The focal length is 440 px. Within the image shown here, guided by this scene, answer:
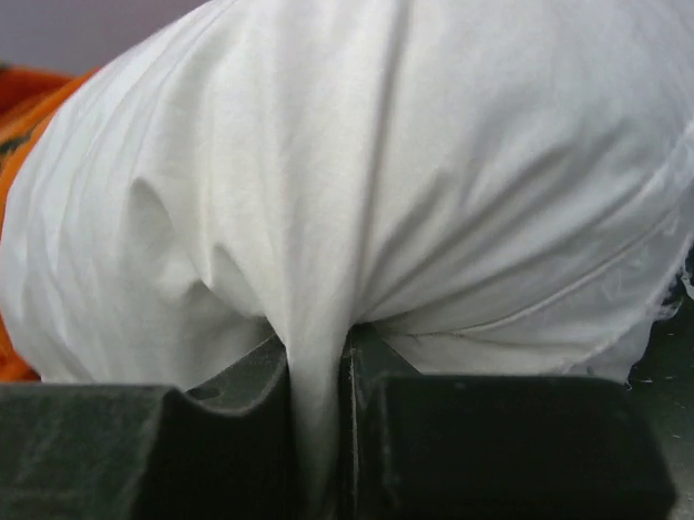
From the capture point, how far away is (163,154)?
125 millimetres

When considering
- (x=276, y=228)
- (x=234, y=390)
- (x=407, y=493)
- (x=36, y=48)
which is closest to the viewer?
(x=407, y=493)

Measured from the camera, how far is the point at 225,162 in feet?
0.40

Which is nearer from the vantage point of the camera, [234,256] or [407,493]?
[407,493]

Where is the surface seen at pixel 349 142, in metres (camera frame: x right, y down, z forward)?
(0.001, -0.030, 0.113)

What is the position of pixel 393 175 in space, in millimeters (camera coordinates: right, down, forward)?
(12, -22, 115)

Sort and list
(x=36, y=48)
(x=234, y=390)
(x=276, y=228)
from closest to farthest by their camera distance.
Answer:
(x=234, y=390) → (x=276, y=228) → (x=36, y=48)

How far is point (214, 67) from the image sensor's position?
0.12 meters

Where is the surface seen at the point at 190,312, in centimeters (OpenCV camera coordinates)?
(-4.5, 1.5, 12.5)

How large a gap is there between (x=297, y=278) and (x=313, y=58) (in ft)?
0.20

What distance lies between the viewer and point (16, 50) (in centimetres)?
60.3

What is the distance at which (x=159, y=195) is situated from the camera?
12.2 cm

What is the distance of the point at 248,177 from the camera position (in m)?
0.12

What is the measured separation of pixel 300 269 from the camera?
0.366 ft

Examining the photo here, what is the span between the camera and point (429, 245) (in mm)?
118

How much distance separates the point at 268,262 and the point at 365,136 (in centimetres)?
4.1

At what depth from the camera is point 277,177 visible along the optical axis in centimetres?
11.4

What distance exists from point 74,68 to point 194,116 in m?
0.64

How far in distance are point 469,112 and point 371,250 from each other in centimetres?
4.5

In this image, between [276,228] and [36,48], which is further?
[36,48]

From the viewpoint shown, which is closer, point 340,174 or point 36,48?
point 340,174

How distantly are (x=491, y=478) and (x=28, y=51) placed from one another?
0.79 metres

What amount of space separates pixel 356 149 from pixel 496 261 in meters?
0.05
